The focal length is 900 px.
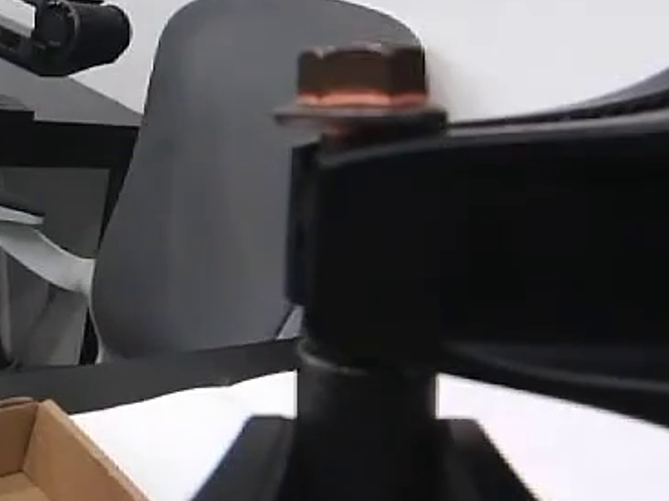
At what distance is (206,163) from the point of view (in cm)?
109.6

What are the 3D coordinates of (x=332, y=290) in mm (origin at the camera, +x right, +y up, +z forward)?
(0, -4, 95)

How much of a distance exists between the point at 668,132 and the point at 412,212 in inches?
1.07

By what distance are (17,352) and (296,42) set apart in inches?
44.99

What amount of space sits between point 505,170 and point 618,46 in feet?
2.52

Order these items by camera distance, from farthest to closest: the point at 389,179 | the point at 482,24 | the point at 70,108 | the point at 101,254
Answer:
the point at 70,108 → the point at 101,254 → the point at 482,24 → the point at 389,179

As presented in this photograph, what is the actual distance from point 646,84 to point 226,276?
918mm

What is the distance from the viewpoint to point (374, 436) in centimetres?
10.2

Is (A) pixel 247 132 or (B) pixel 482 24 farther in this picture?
(A) pixel 247 132

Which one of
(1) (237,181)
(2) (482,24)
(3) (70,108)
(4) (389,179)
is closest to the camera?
(4) (389,179)

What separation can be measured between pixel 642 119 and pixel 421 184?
0.03 meters

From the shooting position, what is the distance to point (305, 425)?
105 mm

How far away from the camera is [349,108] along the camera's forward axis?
0.10 meters

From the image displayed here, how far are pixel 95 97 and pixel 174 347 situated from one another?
1.967 ft

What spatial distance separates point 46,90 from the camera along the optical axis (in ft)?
4.89

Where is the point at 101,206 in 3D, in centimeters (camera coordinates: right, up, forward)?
(-36.3, 6.8, 141.1)

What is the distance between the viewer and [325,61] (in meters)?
0.10

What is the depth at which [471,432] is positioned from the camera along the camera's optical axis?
0.11 metres

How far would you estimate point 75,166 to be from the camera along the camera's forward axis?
134.1 centimetres

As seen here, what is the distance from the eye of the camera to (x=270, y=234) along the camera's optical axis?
3.241 feet

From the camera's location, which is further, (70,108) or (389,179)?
(70,108)

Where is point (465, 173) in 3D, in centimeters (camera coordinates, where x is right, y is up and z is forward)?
(1.4, 0.8, 9.3)

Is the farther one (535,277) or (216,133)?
(216,133)
